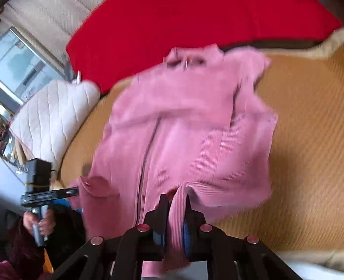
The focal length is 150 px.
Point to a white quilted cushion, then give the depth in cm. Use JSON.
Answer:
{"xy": [53, 117], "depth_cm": 66.3}

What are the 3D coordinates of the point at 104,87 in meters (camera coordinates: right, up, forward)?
(-0.343, 0.275, 0.693)

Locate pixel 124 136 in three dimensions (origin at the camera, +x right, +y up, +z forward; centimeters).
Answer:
(-9.8, 0.8, 30.6)

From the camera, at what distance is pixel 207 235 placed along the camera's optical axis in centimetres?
6.7

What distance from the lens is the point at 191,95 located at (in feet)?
0.87

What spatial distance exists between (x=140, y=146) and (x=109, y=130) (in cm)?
14.2

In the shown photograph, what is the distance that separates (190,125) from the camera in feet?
0.77

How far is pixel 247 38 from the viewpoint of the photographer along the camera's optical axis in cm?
33.2

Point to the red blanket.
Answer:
(194,16)

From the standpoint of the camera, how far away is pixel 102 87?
69.8 centimetres

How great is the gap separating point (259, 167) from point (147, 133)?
18.9cm

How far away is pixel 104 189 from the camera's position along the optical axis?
0.24 metres

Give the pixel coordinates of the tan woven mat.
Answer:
(318, 136)

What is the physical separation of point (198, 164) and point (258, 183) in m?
0.08

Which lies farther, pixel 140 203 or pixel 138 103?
pixel 138 103

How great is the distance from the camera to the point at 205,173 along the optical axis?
178mm

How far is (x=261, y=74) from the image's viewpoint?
0.24 m

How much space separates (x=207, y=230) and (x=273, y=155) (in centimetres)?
14.4

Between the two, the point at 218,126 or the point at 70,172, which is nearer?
the point at 218,126

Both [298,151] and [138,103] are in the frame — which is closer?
[298,151]

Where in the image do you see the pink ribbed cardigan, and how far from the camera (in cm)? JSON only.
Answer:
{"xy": [189, 132], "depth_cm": 22.9}
